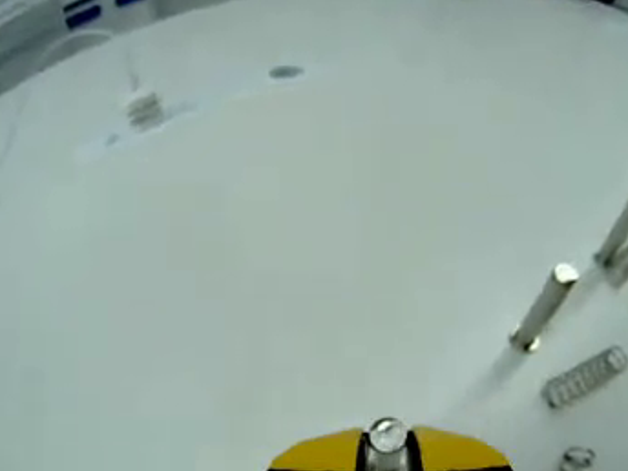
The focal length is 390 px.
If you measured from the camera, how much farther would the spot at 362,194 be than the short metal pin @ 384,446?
The gap is 16.5 centimetres.

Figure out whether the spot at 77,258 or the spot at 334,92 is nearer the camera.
The spot at 77,258 is closer.

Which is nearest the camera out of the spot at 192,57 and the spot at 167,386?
Going with the spot at 167,386.

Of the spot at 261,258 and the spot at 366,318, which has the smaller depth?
Closer: the spot at 366,318

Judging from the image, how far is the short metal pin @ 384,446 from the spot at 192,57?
I'd say 57.0 centimetres.

